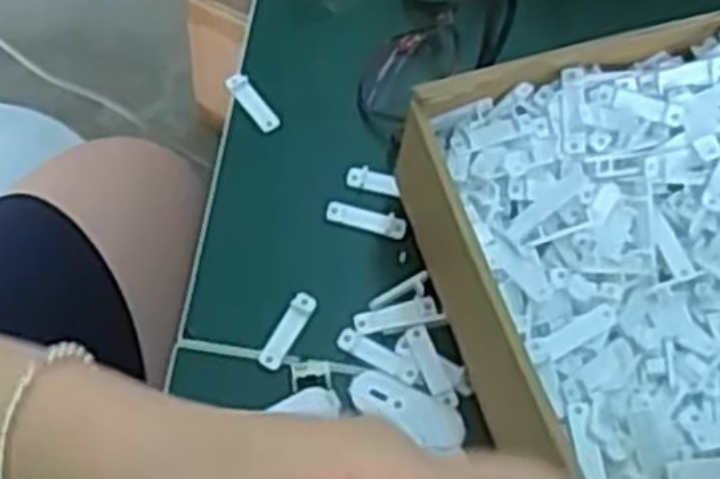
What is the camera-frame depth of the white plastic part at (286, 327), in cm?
46.5
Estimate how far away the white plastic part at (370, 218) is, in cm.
49.5
